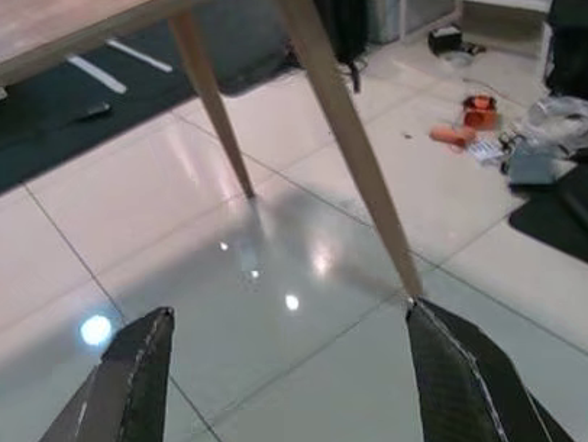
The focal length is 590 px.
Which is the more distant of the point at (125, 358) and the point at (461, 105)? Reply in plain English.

The point at (461, 105), I'd say.

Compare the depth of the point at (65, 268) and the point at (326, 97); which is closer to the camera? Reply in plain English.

The point at (326, 97) is in front.

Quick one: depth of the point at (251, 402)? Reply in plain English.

Its depth is about 94.7 cm.

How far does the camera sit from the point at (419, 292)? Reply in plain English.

It's roughly 100.1 cm from the lens.

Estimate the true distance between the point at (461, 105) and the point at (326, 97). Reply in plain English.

Somewhere around 88.9 cm.

